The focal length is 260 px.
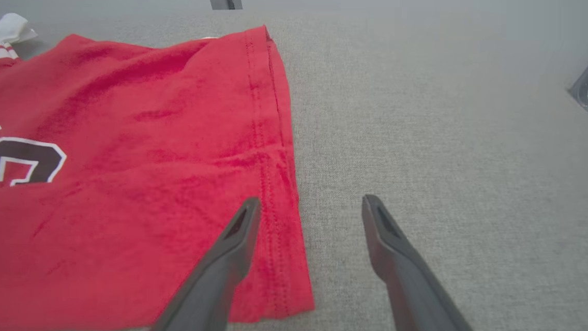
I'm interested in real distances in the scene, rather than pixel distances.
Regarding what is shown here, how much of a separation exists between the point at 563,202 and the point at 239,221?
0.176m

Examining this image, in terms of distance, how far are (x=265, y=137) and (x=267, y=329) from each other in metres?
0.103

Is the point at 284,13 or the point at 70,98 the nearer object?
the point at 70,98

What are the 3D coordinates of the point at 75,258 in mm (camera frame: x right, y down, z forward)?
(-107, 45, 124)

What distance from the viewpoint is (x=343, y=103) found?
190mm

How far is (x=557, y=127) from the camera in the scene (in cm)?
16.9

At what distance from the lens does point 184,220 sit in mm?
132

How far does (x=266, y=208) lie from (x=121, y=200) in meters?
0.077

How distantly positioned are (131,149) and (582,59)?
3.171 ft

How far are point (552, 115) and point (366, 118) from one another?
143 millimetres

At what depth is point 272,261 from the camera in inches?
4.67

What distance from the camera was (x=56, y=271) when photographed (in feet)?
0.396

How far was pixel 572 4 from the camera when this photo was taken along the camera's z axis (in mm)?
509

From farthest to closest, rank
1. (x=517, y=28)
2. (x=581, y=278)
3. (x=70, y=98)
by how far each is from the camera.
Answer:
(x=517, y=28)
(x=70, y=98)
(x=581, y=278)

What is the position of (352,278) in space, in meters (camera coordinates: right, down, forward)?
(0.027, 0.052, 0.112)

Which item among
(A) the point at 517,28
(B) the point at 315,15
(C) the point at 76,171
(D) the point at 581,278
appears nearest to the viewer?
(D) the point at 581,278

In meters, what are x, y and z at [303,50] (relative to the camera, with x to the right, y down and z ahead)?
(0.009, -0.108, 0.245)

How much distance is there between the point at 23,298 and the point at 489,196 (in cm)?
24.0

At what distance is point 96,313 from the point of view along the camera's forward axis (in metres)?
0.112

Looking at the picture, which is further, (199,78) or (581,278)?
(199,78)

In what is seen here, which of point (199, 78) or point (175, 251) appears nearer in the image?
point (175, 251)

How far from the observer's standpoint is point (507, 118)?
0.177 m

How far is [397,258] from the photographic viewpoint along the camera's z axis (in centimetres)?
7.3
